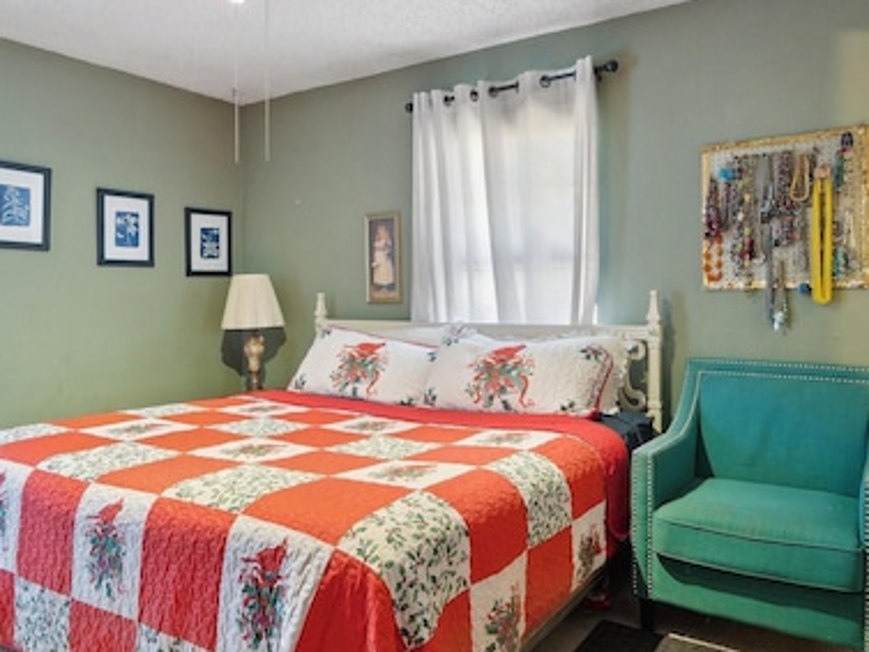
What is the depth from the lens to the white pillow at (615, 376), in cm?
297.1
